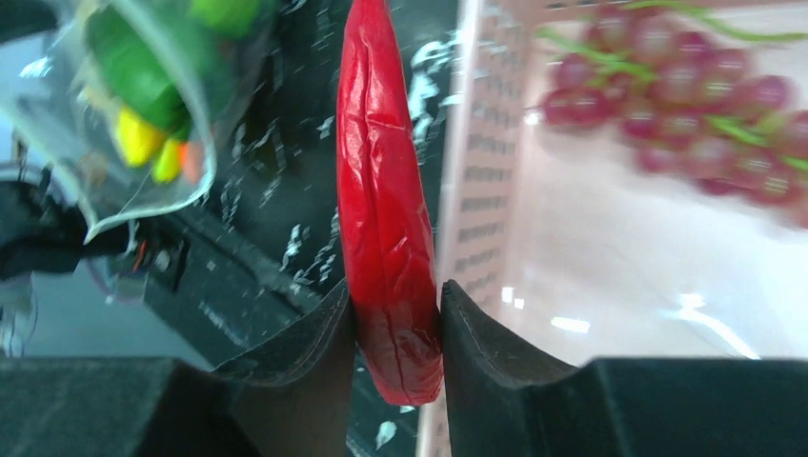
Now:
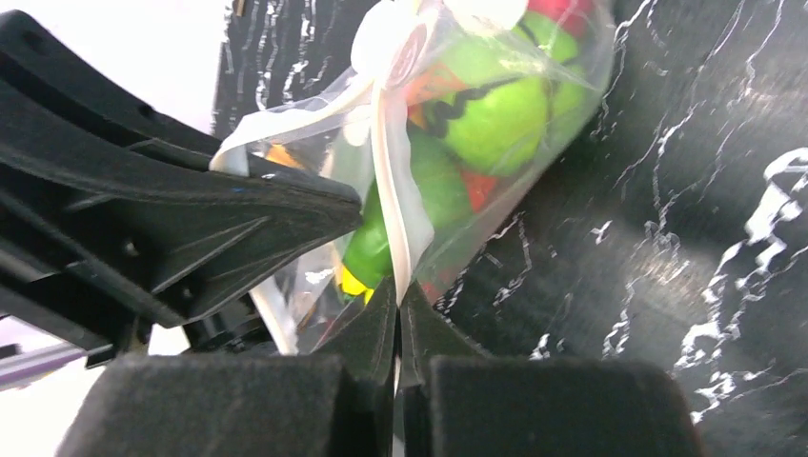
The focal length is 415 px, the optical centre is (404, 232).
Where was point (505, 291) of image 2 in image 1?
[268, 192]
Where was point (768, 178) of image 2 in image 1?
[416, 66]
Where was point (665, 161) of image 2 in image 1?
hidden
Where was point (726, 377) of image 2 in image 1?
hidden
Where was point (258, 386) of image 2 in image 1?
on the gripper
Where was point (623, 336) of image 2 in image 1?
hidden
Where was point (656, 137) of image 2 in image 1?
hidden
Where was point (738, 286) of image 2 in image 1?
hidden
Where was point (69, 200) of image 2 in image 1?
out of view
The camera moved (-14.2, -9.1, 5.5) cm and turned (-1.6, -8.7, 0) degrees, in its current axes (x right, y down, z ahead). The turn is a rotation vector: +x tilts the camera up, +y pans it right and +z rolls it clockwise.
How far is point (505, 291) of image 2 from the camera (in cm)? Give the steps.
Match in image 1: (268, 192)
Lens distortion: small
Without the rotation = (268, 192) rotated by (1.6, 8.7, 0) degrees = (335, 182)
Disparity in x = 335 - 505 = -170 px
Pixels from centre = 335 - 404 = -69 px
Depth = (focal length * move right - pixels from centre * move ahead) / disparity = (415 * (-14.2) - (-69) * 5.5) / (-170) = (-5893 - (-379.5)) / (-170) = -5513.5 / (-170) = 32.4 cm
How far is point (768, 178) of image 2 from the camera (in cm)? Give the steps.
Match in image 1: (416, 66)
Lens distortion: small
Without the rotation = (416, 66) rotated by (1.6, 8.7, 0) degrees = (480, 50)
Disparity in x = 480 - 768 = -288 px
Pixels from centre = 480 - 404 = 76 px
Depth = (focal length * move right - pixels from centre * move ahead) / disparity = (415 * (-14.2) - 76 * 5.5) / (-288) = (-5893 - 418) / (-288) = -6311 / (-288) = 21.9 cm
